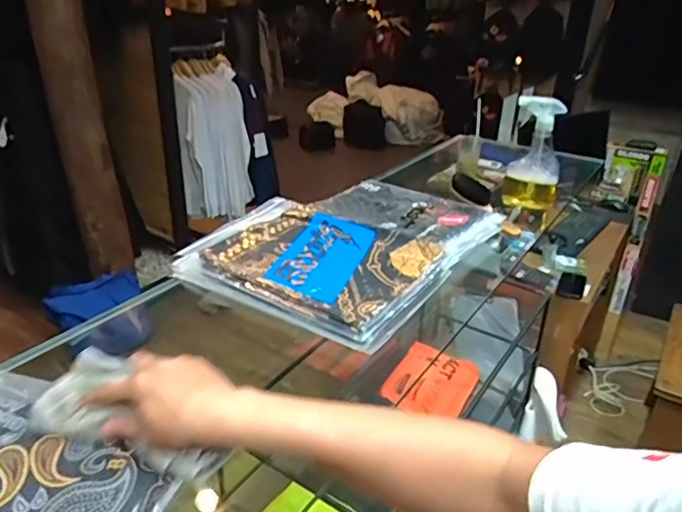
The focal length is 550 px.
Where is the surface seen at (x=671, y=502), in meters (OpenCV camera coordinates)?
(0.179, 0.134, 0.297)

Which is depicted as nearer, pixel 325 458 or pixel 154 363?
pixel 325 458

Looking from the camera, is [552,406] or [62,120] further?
[62,120]

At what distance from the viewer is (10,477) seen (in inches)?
19.12

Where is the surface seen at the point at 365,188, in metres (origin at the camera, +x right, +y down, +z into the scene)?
(0.049, -0.135, 1.104)

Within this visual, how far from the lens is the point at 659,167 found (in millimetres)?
1958

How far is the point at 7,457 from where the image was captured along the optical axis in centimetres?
50.2

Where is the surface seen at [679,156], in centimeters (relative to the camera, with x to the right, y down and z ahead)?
(147.0, -43.0, 237.1)

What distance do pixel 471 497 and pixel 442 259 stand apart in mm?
441

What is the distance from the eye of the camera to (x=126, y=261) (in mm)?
2621

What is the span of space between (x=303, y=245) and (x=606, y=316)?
6.629ft

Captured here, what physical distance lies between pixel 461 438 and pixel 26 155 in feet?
7.967

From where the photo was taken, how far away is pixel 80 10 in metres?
2.127

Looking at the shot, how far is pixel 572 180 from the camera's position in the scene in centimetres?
215.2

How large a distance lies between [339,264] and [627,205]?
173.0 centimetres

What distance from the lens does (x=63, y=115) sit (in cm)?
226.4

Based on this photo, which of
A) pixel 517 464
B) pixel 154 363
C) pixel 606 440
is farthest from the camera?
pixel 606 440

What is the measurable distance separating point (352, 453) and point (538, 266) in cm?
138.1

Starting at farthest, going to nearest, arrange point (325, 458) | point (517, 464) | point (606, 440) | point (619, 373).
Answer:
point (619, 373) → point (606, 440) → point (325, 458) → point (517, 464)

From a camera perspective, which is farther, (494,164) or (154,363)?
(494,164)

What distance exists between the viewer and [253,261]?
2.646 feet

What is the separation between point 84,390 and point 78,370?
1.25 inches

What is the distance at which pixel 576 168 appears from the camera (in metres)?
2.093
